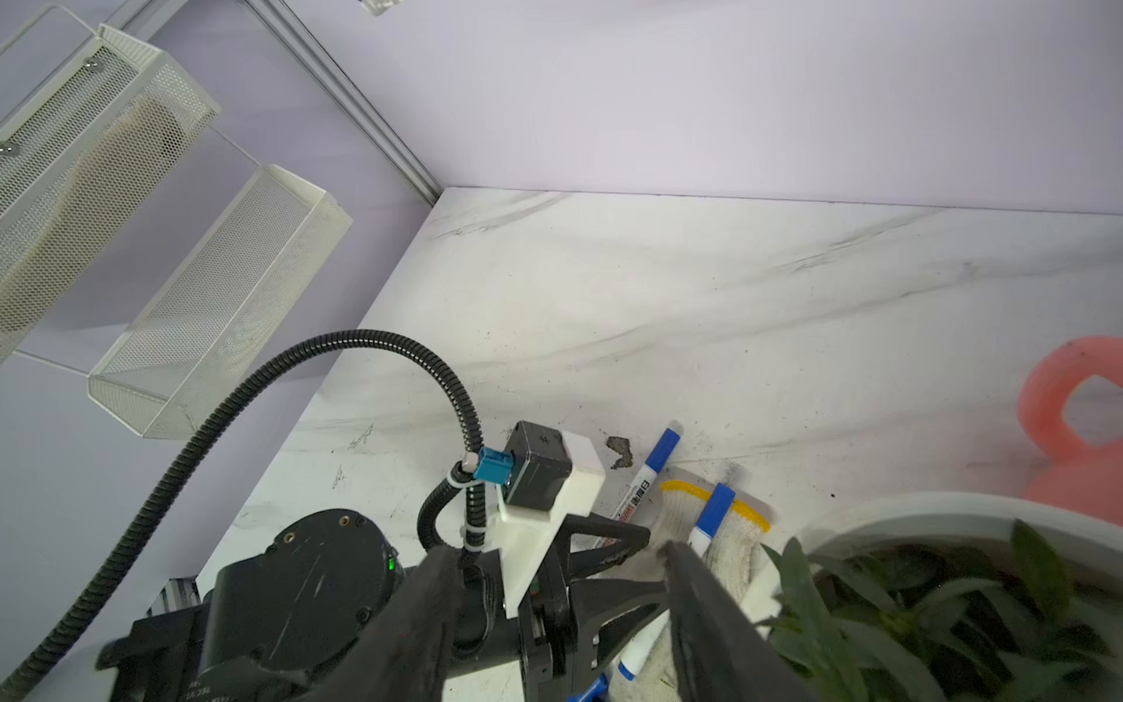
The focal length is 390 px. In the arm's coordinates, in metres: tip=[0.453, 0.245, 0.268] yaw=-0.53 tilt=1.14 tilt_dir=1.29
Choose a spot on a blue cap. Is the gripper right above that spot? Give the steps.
Blue cap: at (723, 495)
Where the gripper would land: (714, 608)
Offset right in the picture ≈ 0.024 m
Offset up in the picture ≈ 0.064 m
Picture right, in the arm's axes = (cos(yaw), sin(yaw)) = (cos(-0.53), sin(-0.53)) = (0.863, -0.506)
Picture up, in the arm's axes = (-sin(yaw), cos(yaw)) = (0.506, 0.863)
Move = offset right × picture right + offset up × picture up = 0.024 × (0.863, -0.506) + 0.064 × (0.506, 0.863) = (0.053, 0.043) m
Target = tip + move = (0.453, 0.245) + (0.053, 0.043) = (0.506, 0.288) m
Length of the move = √(0.053² + 0.043²) = 0.068 m
Lined up (within 0.02 m)? 0.068 ≥ 0.02, so no
